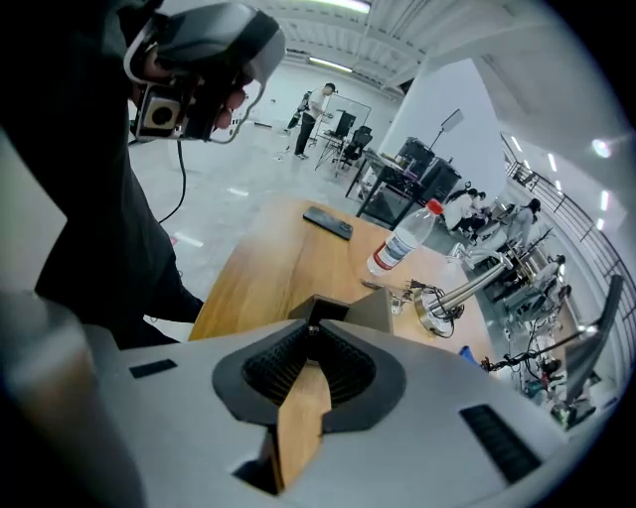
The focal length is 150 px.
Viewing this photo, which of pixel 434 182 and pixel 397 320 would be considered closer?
pixel 397 320

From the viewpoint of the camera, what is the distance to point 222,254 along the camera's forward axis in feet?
3.759

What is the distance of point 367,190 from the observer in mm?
2035

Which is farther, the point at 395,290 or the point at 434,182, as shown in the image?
the point at 434,182

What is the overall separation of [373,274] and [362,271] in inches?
1.37

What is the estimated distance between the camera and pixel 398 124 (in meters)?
1.851

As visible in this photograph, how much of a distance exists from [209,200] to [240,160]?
4.262 feet

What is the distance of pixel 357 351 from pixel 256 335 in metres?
0.057

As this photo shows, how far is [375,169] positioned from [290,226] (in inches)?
57.09

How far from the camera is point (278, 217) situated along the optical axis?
0.411 m

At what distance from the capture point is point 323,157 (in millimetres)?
3219

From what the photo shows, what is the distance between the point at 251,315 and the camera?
0.754 ft

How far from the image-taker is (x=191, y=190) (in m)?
1.475

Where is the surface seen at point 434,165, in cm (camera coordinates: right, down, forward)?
(223.4, -163.2, 218.3)

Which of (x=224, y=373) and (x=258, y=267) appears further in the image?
(x=258, y=267)

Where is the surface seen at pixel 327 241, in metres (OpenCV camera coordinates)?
(0.028, -0.026, 0.410)

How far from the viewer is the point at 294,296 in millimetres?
278
